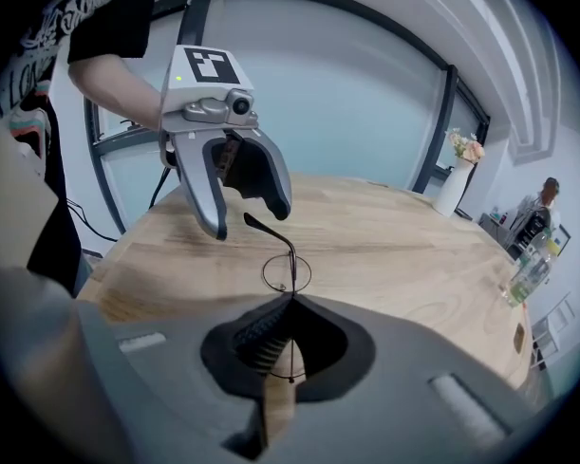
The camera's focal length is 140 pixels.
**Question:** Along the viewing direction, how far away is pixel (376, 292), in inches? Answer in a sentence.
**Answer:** It's about 5.9 inches away.

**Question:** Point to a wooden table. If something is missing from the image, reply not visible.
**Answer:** (391, 250)

